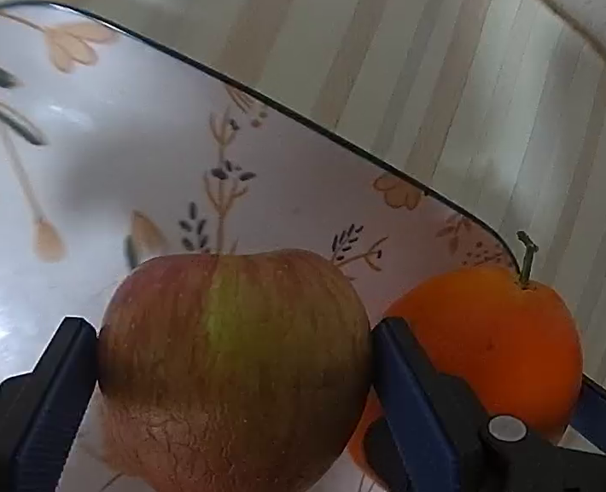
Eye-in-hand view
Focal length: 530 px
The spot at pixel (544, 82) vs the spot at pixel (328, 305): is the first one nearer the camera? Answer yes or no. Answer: No
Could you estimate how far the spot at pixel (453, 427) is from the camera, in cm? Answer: The depth is 8.4 centimeters.
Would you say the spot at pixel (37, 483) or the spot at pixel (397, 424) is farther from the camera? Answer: Looks like the spot at pixel (397, 424).
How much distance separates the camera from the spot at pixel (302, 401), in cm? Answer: About 10.4 centimeters from the camera.
